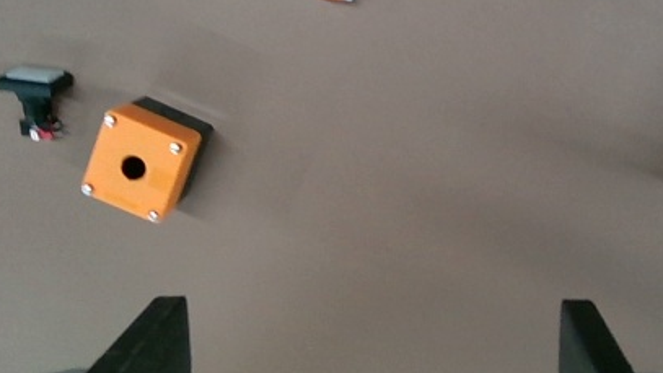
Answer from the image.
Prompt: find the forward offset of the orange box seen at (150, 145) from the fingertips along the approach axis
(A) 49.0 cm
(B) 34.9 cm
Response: B

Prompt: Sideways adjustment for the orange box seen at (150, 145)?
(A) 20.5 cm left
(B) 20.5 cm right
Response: A

